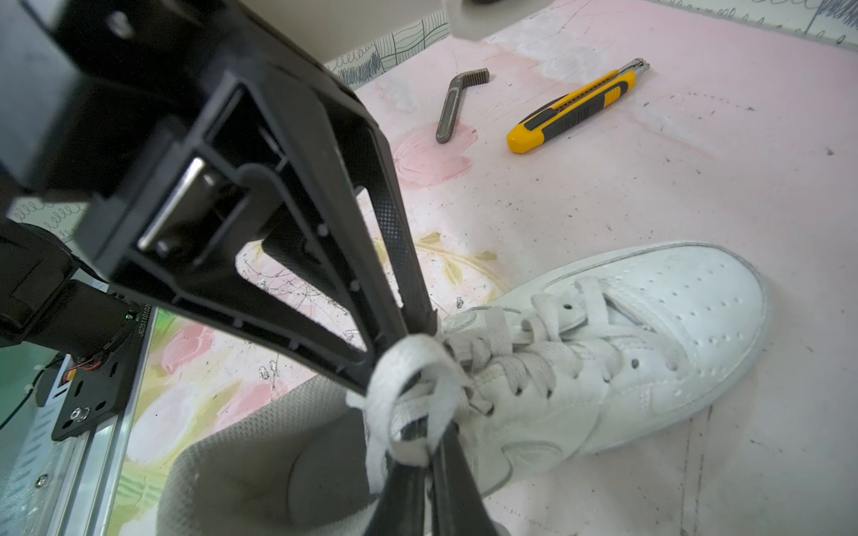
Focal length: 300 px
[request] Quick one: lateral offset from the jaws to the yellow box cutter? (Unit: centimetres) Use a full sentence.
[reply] To line the gripper up with the yellow box cutter, it needs to move 13.7 cm right.
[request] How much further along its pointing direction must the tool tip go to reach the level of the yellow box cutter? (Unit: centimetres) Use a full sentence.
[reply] To be level with the yellow box cutter, the gripper must still advance 26.3 cm.
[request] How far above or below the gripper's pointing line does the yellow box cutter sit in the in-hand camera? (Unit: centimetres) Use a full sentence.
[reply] Seen from the wrist camera, the yellow box cutter sits off the gripper axis vertically, at 8.0 cm up.
